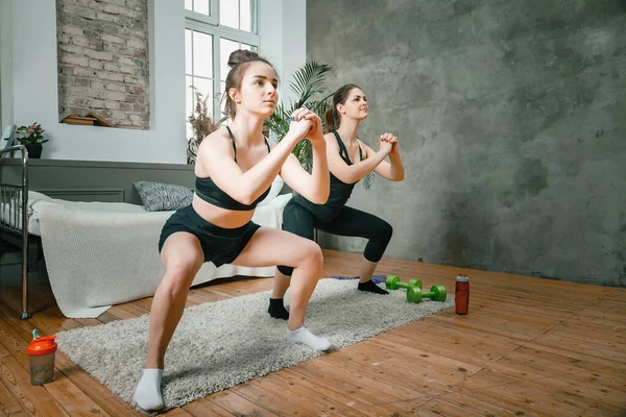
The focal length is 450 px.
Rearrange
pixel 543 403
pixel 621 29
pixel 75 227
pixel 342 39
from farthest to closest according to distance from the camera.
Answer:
pixel 342 39 > pixel 621 29 > pixel 75 227 > pixel 543 403

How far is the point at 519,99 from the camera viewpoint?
142 inches

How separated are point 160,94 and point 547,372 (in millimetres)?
3949

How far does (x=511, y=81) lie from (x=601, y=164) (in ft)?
3.10

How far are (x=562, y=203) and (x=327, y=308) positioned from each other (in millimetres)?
2123

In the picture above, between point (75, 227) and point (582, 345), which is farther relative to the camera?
point (75, 227)

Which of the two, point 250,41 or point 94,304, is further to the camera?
point 250,41

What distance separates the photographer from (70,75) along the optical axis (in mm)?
3906

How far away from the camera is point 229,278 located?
11.2 ft

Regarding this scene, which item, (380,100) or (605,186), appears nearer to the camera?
(605,186)

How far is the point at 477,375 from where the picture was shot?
1628mm

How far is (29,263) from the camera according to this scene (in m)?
2.39

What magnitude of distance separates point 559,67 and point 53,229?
11.8 feet

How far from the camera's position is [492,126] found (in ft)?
12.4

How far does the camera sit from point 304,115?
147 cm

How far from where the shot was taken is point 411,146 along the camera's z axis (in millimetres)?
4332

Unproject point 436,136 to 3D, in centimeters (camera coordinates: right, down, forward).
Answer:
(114, -67, 414)

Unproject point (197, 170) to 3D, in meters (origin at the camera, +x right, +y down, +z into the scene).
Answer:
(-0.42, -0.14, 1.62)

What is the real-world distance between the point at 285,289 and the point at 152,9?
132 inches

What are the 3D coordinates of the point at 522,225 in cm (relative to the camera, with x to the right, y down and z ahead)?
(169, 14, 362)

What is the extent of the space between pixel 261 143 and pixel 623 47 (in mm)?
2865

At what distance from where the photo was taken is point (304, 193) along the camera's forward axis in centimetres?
167

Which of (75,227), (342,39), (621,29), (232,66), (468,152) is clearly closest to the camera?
(232,66)
